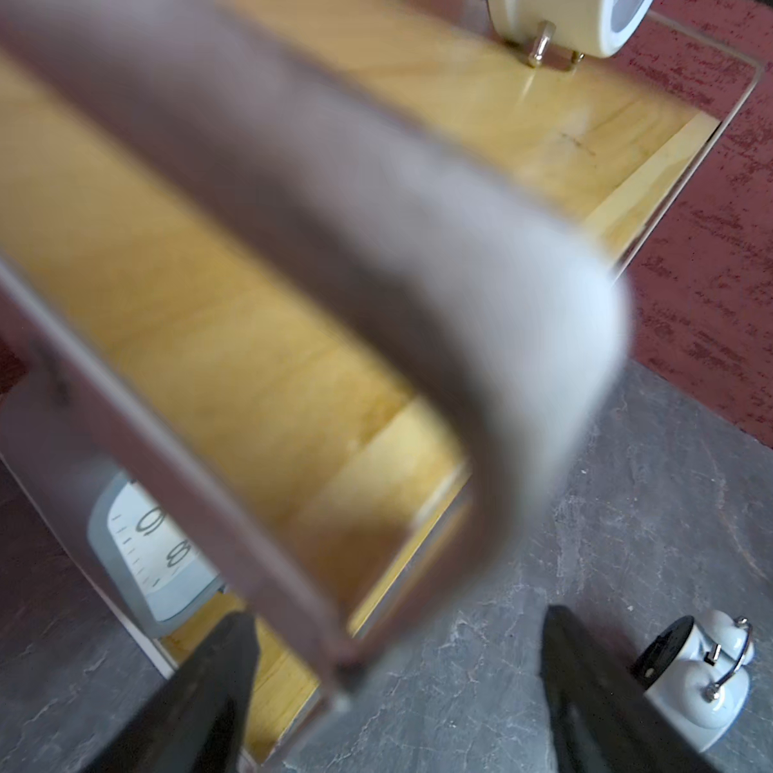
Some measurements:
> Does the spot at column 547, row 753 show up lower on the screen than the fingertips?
Yes.
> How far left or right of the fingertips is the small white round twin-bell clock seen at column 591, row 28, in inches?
Right 2.8 in.
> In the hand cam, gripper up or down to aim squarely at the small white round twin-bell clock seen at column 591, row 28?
Up.
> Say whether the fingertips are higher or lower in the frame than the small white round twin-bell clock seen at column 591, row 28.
Lower.
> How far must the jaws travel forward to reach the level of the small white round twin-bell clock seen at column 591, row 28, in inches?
5.2 in.
